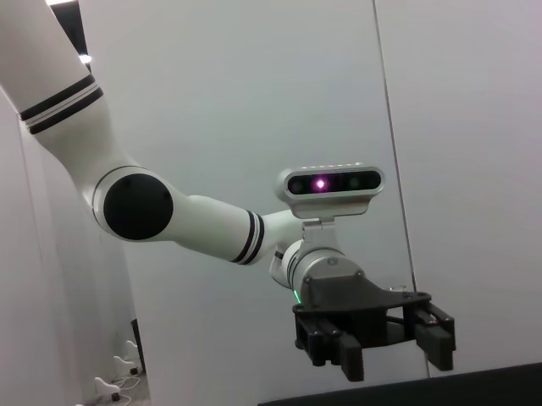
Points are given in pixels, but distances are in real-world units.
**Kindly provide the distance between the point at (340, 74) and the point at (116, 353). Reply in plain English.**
About 69.7 inches, straight-line.

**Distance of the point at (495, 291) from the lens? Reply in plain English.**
Roughly 29.8 inches from the viewpoint.

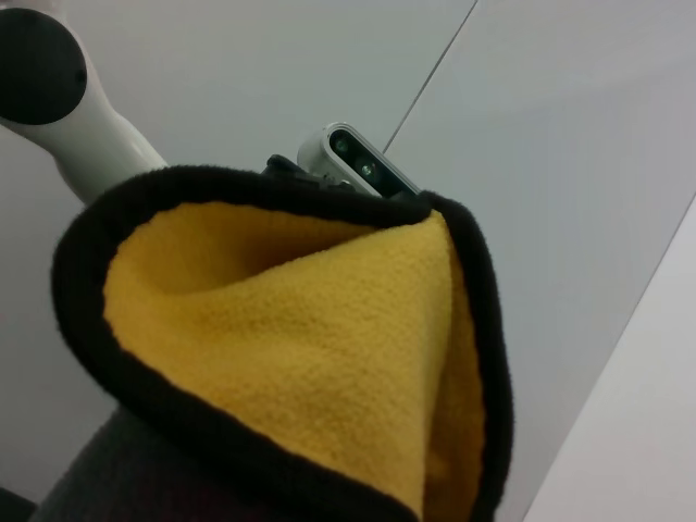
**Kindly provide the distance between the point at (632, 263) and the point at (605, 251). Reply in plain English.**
About 1.9 inches, straight-line.

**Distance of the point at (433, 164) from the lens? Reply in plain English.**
Roughly 30.4 inches from the viewpoint.

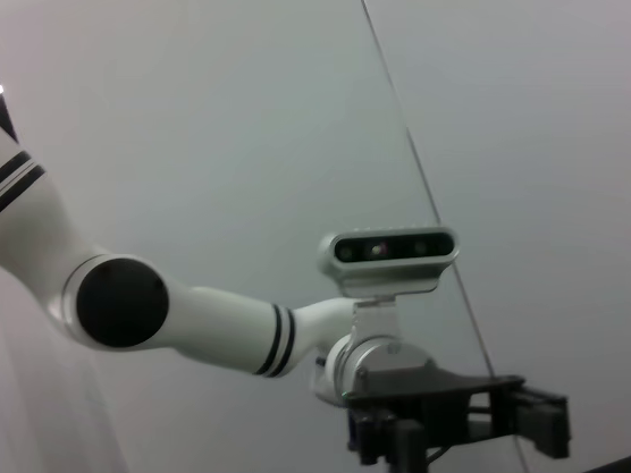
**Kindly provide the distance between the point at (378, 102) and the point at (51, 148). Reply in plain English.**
About 13.8 inches, straight-line.

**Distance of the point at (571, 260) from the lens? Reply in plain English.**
Roughly 30.1 inches from the viewpoint.

